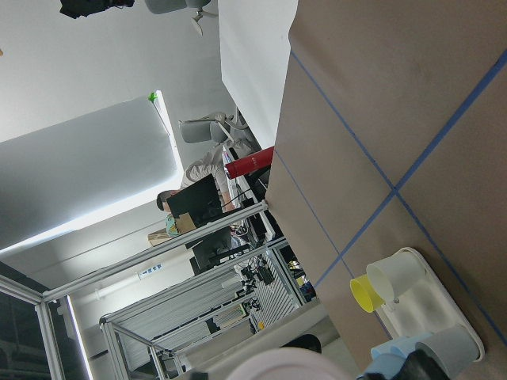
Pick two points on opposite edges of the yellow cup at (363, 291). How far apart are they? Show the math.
Actual span ≈ 7.2 cm
Endpoints: (355, 279), (375, 309)
Span in pixels = √((375 − 355)² + (309 − 279)²) = 36 px
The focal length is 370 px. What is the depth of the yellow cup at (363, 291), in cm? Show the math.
Distance = focal length × actual span / span in pixels = 370 × 7.2 / 36 = 74.0 cm
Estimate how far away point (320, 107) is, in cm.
81.1
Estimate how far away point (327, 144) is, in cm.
84.7
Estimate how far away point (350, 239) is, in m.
0.928
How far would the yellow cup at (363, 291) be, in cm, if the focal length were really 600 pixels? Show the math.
Distance = focal length × actual span / span in pixels = 600 × 7.2 / 36 = 120.0 cm
